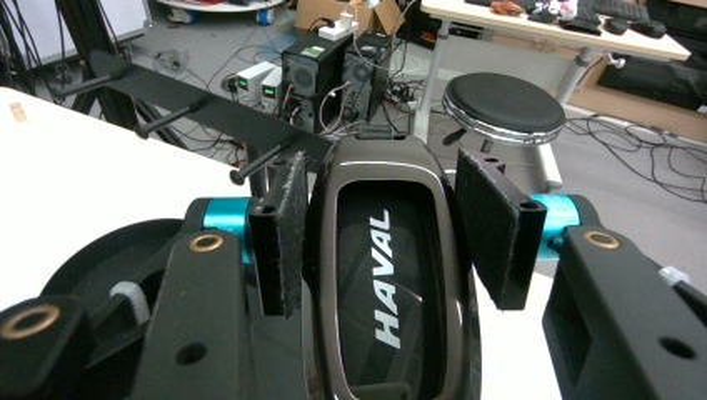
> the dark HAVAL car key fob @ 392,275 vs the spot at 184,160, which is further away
The spot at 184,160.
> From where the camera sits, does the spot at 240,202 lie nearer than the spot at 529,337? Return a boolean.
True
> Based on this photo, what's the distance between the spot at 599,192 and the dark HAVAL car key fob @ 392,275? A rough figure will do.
1809 mm.
